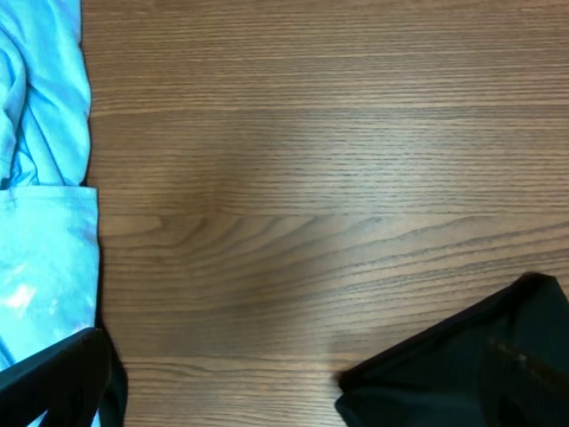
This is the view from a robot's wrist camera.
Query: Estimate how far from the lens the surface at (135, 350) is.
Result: The depth is 34.0 cm.
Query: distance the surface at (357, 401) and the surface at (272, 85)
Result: Roughly 28.0 cm.
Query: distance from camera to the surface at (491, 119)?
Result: It's 32.0 cm away.
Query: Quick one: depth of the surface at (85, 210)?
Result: Close to 32.2 cm.
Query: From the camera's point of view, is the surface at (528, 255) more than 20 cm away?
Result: yes
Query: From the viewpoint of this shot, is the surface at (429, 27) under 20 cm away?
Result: no
